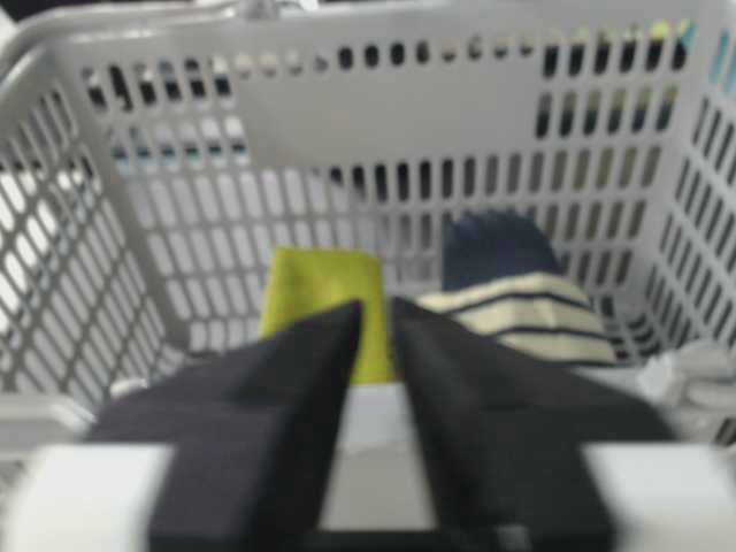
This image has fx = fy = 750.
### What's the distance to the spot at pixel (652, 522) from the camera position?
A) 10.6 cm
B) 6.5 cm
B)

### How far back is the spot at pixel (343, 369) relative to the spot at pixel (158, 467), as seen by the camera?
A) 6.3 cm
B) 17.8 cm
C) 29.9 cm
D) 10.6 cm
A)

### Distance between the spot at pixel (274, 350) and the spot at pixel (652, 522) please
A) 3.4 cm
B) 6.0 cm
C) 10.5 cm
B)

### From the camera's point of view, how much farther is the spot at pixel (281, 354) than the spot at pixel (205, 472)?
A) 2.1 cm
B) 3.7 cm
B)

